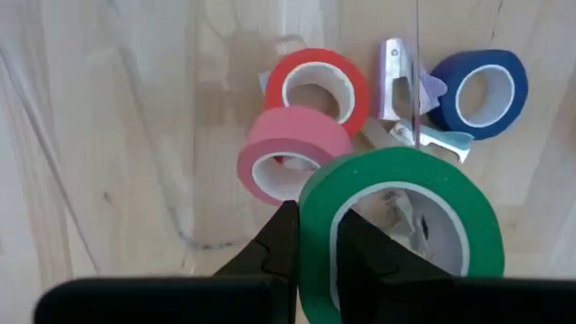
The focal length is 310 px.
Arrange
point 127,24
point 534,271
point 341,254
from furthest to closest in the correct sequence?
point 534,271 > point 127,24 > point 341,254

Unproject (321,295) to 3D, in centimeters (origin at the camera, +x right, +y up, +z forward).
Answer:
(1.0, -3.9, 8.8)

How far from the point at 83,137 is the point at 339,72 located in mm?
179

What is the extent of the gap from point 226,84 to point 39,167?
0.15 m

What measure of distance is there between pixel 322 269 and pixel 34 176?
0.23 metres

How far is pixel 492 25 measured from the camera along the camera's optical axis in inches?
8.50

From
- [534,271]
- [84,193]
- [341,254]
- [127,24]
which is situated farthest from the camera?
[534,271]

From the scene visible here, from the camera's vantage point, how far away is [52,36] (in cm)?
18.9

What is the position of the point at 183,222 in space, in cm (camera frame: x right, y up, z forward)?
(-8.1, -4.7, 23.6)

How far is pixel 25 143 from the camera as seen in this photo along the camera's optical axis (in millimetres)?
207

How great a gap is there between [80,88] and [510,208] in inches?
13.82

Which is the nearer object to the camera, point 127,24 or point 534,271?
point 127,24

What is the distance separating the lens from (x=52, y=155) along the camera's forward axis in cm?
21.1

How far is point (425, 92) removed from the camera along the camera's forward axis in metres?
0.21

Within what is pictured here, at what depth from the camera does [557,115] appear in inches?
9.54

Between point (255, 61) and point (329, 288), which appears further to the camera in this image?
point (255, 61)

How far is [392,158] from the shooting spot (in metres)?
0.09

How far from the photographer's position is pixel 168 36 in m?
0.20

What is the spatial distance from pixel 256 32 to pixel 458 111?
147 mm

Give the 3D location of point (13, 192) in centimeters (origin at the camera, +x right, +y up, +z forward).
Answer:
(-19.8, -2.2, 21.6)

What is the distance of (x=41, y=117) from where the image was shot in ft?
0.67

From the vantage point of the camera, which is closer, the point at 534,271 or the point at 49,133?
the point at 49,133

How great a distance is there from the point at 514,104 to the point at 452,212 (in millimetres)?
172
